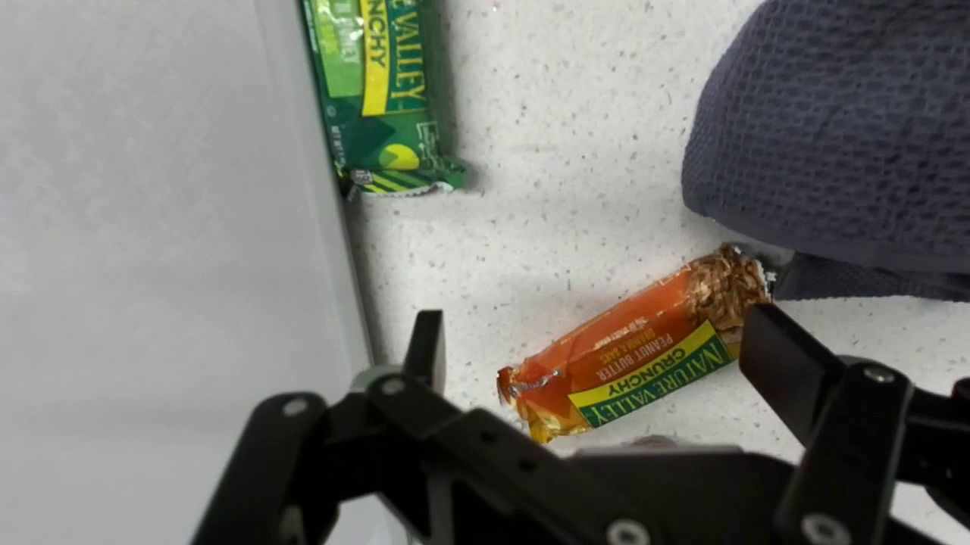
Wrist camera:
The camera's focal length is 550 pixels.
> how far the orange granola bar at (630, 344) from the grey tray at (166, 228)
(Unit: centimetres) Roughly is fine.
The orange granola bar at (630, 344) and the grey tray at (166, 228) sit about 20 cm from each other.
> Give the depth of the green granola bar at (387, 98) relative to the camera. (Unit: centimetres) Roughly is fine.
The green granola bar at (387, 98) lies at roughly 19 cm from the camera.
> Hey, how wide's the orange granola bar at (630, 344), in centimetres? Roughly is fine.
The orange granola bar at (630, 344) is approximately 4 cm in width.
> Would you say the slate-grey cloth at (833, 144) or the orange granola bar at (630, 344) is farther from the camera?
Of the slate-grey cloth at (833, 144) and the orange granola bar at (630, 344), the more distant from the viewpoint is the orange granola bar.
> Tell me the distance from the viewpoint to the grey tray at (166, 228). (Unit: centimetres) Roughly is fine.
The grey tray at (166, 228) has a depth from the camera of 23 cm.
